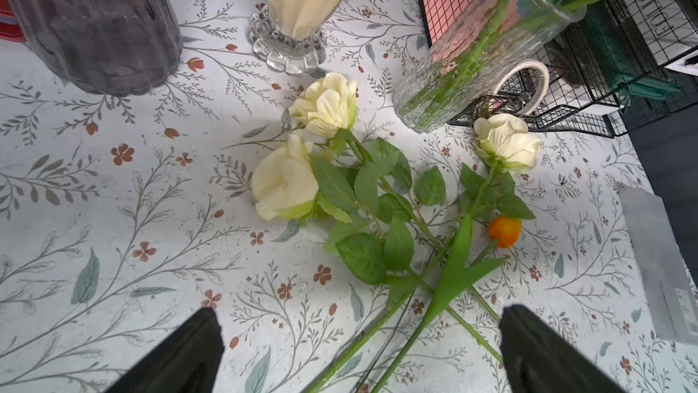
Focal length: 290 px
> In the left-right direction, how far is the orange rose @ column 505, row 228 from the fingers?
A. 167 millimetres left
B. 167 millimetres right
B
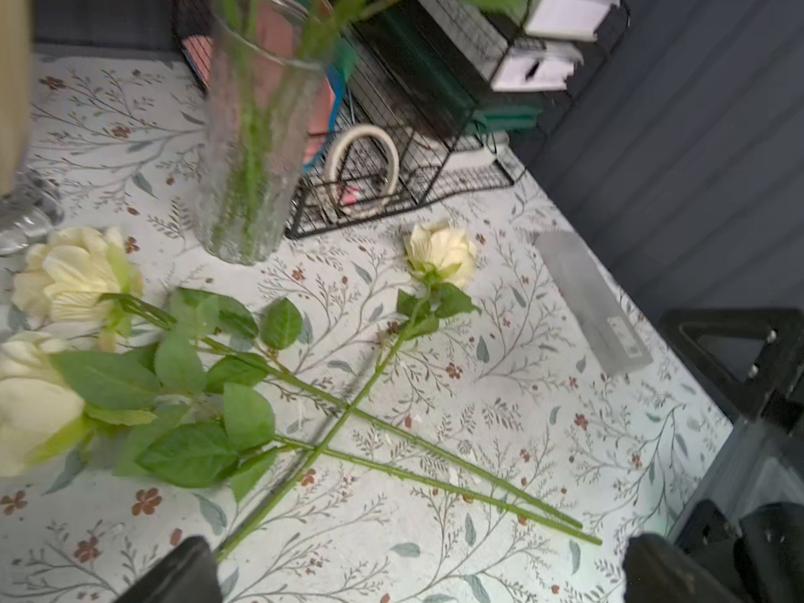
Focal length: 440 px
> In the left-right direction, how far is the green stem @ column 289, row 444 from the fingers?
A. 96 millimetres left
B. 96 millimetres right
A
